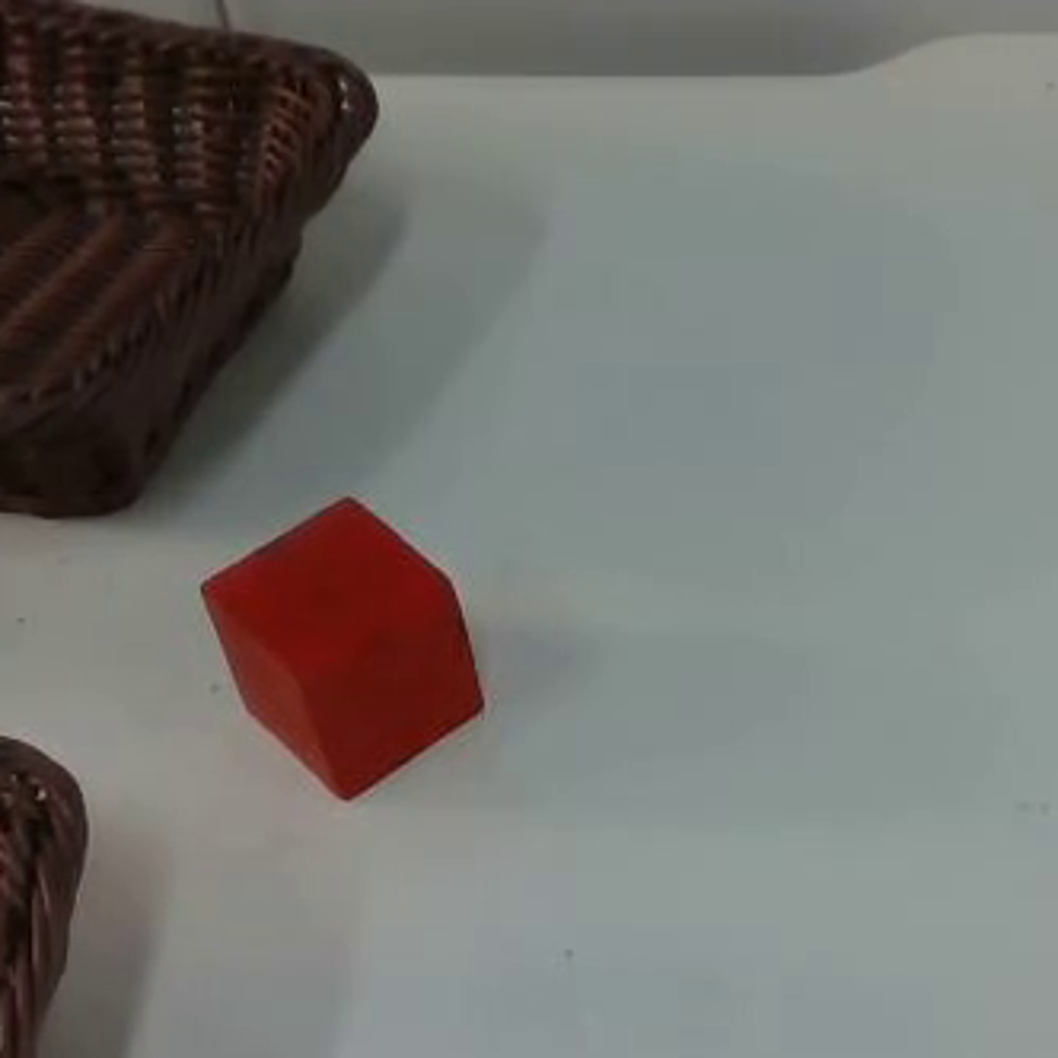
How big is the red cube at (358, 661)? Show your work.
Physical size: about 6.7 cm
Edge pixels: (284, 536), (416, 758)
Size in the image = sqrt((416 - 284)^2 + (758 - 536)^2) = 258 px
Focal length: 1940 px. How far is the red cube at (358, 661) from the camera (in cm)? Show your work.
Depth = focal length * physical size / size in the image = 1940 * 6.7 / 258 = 50.4 cm
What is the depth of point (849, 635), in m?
0.54
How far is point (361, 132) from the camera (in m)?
0.61
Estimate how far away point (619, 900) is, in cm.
48.2
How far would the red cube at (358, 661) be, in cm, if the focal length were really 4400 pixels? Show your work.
Depth = focal length * physical size / size in the image = 4400 * 6.7 / 258 = 114.3 cm
